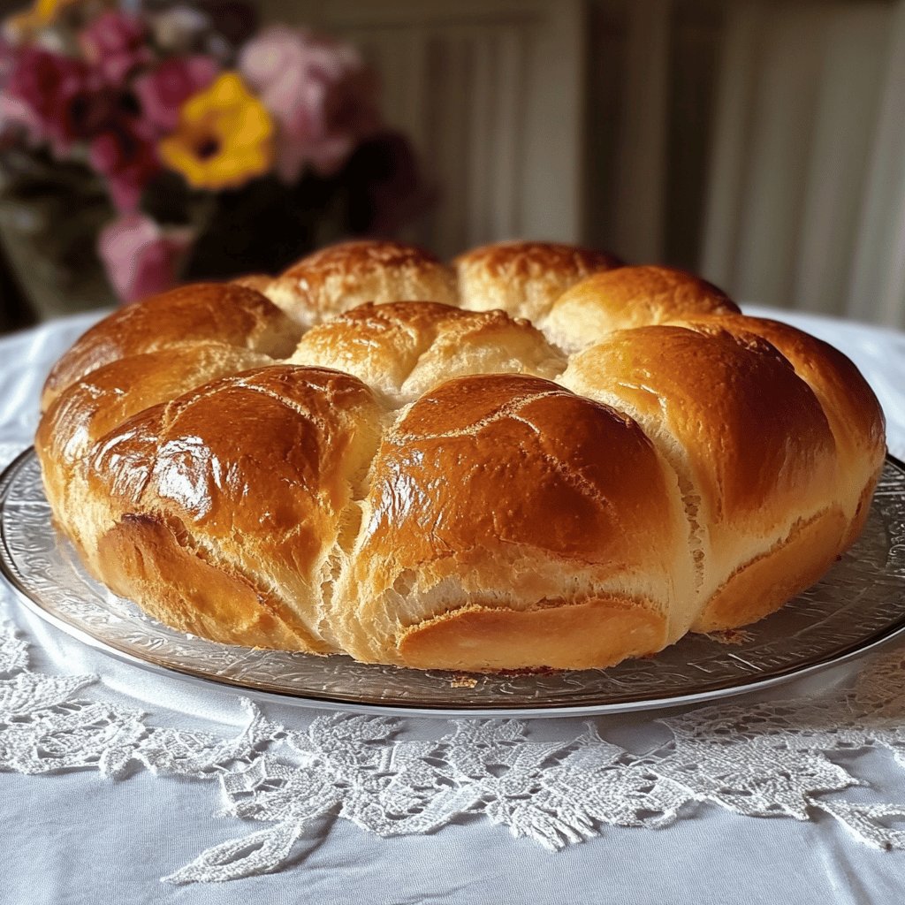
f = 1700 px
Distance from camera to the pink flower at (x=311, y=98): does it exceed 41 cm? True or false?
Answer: True
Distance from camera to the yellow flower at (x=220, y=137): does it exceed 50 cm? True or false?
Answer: True
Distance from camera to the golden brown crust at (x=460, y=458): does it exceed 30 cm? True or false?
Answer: True
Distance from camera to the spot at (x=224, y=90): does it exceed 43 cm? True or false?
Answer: True
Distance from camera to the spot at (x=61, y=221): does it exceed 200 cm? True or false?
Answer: False
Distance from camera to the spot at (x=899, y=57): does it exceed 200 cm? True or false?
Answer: False
